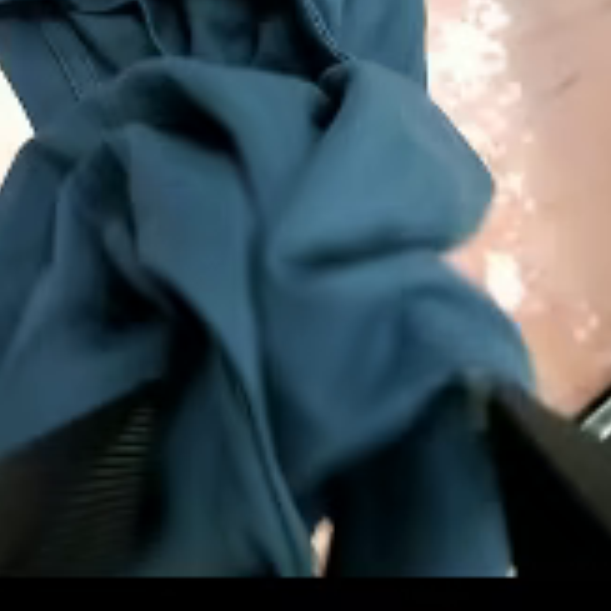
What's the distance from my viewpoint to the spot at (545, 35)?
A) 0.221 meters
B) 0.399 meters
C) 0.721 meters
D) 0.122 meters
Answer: B)
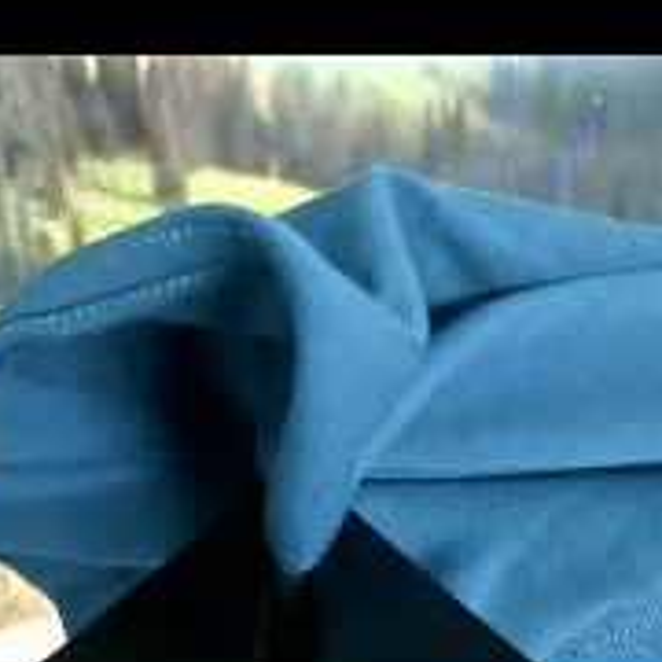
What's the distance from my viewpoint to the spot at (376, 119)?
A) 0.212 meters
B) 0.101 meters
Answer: A)
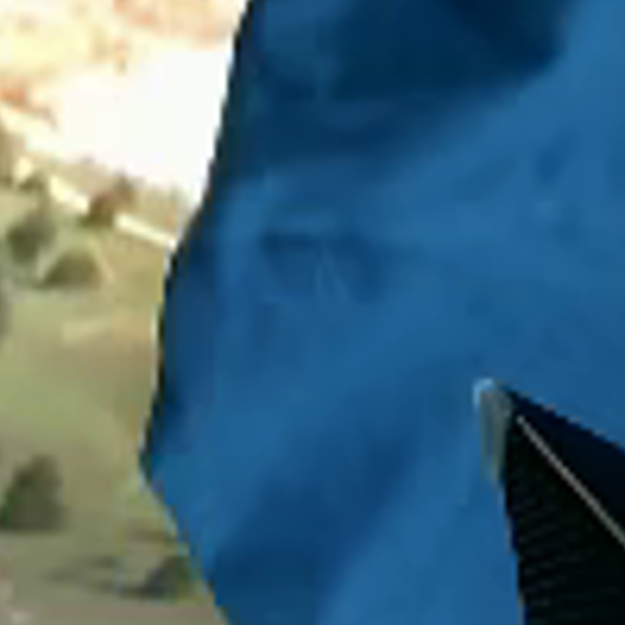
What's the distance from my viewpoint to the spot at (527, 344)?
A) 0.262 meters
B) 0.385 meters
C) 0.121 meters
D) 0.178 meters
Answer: B)
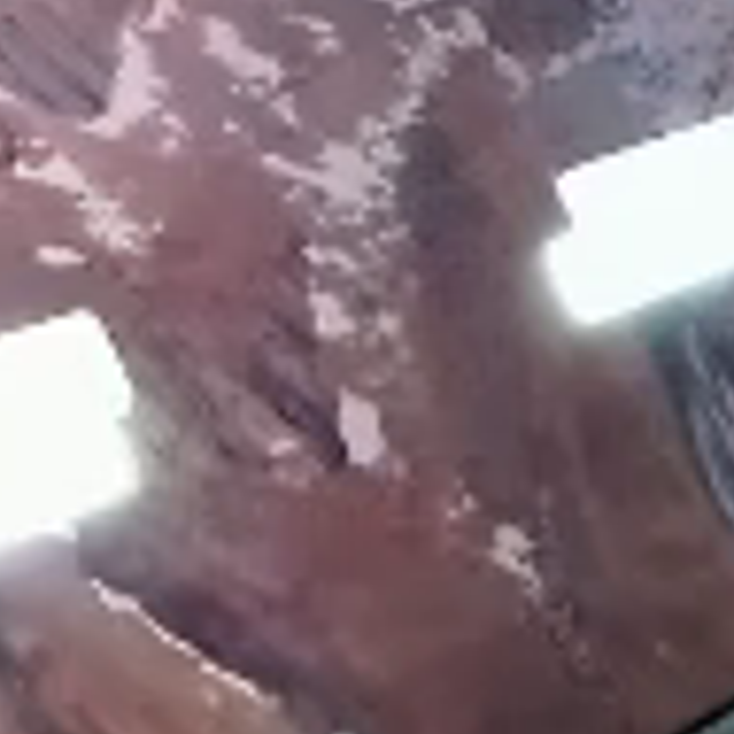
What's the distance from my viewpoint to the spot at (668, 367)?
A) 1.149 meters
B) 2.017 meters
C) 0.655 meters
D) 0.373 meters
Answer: C)
